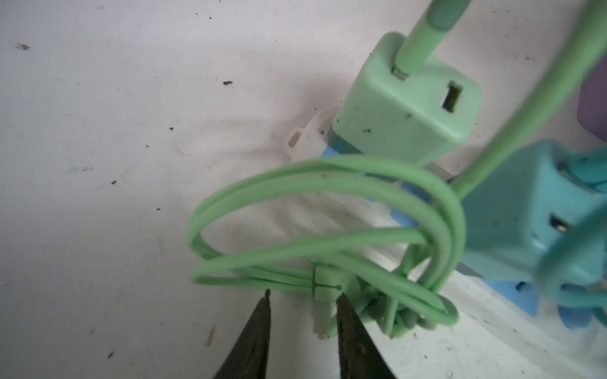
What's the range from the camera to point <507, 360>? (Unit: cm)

12.1

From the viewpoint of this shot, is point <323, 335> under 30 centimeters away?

Yes.

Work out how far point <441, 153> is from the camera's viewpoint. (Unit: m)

0.073

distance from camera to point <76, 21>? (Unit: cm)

13.8

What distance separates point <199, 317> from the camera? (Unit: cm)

10.4

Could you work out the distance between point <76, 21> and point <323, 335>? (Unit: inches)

9.3

